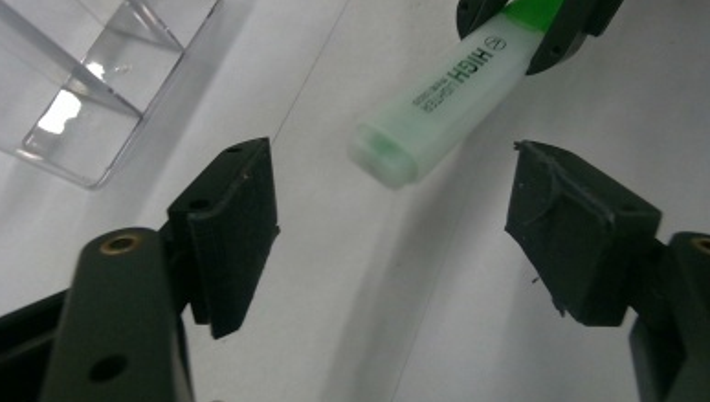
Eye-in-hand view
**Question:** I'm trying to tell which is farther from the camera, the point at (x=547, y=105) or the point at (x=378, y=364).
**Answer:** The point at (x=547, y=105)

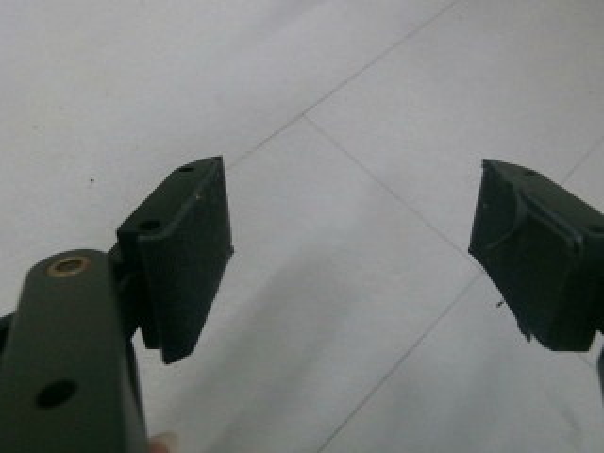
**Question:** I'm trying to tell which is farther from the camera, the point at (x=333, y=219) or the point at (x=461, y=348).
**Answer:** The point at (x=333, y=219)

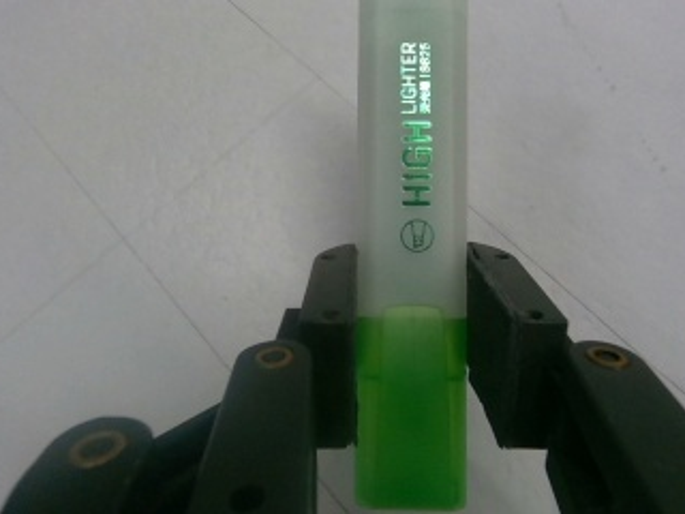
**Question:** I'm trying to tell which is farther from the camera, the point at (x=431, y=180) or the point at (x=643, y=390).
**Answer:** The point at (x=431, y=180)

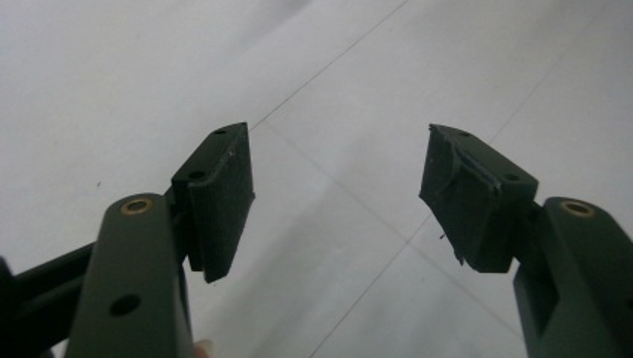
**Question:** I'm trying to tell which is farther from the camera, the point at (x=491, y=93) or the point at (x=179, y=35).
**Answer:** The point at (x=179, y=35)

